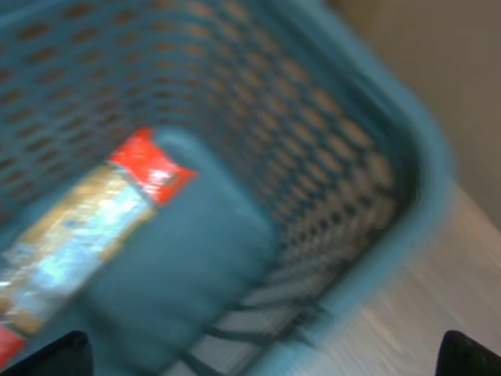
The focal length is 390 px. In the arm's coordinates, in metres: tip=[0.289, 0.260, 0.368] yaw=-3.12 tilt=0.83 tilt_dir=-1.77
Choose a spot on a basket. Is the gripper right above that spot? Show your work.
Basket: pixel (22, 82)
Going straight down, the gripper lands at: (181, 356)
Gap right in the image ≈ -0.142 m
Gap up in the image ≈ 0.192 m
Image right, in the arm's axes = (cos(yaw), sin(yaw)) = (cos(-3.12), sin(-3.12)) = (-1.000, -0.022)
Image up, in the arm's axes = (-sin(yaw), cos(yaw)) = (0.022, -1.000)
Move = gap right × image right + gap up × image up = -0.142 × (-1.000, -0.022) + 0.192 × (0.022, -1.000) = (0.146, -0.189) m
New position = tip + move = (0.289, 0.260) + (0.146, -0.189) = (0.435, 0.071) m
Length of the move = √(0.146² + (-0.189)²) = 0.239 m
Lined up (within 0.02 m)? 0.239 ≥ 0.02, so no
